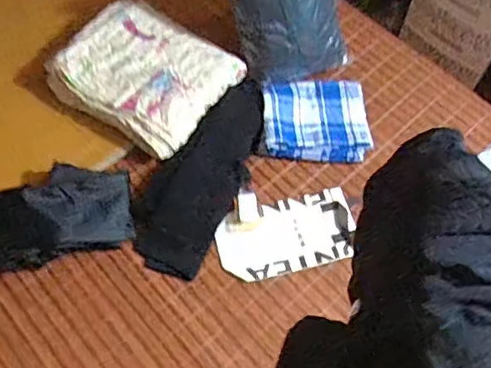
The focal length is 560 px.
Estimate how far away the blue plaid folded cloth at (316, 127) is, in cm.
144.2
